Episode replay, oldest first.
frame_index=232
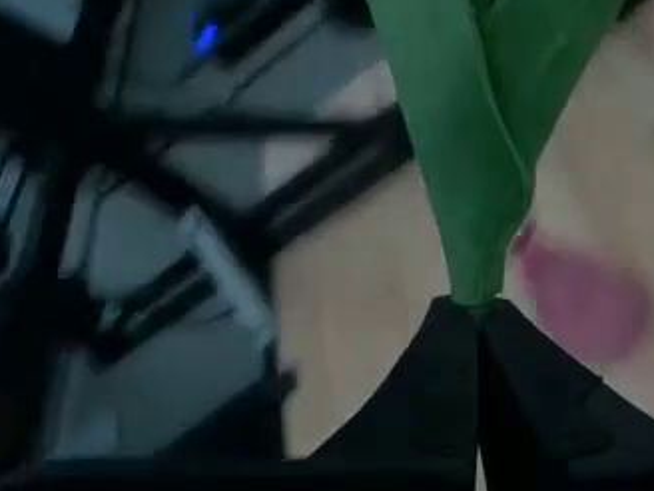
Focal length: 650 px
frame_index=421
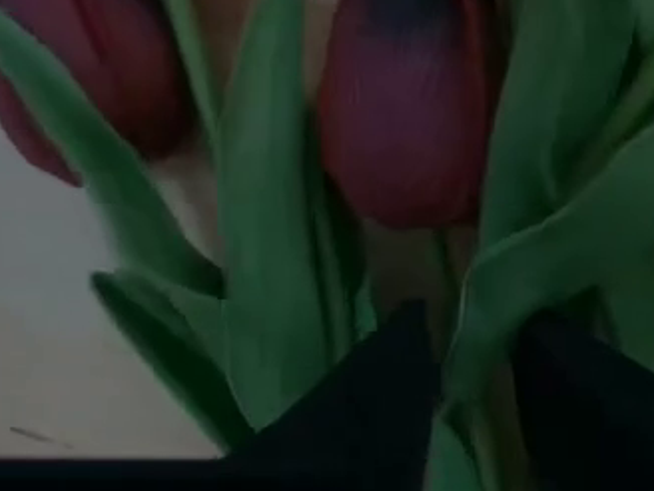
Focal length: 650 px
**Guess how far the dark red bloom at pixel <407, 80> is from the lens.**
Approx. 10 centimetres.

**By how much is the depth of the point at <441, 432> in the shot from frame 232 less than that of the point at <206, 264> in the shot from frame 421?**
6 centimetres.

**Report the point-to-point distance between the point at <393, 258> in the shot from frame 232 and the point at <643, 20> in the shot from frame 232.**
Approx. 31 centimetres.

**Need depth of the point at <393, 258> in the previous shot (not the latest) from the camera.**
Approx. 60 centimetres.

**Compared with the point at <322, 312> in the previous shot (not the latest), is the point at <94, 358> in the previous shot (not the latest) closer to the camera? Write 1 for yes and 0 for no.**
0

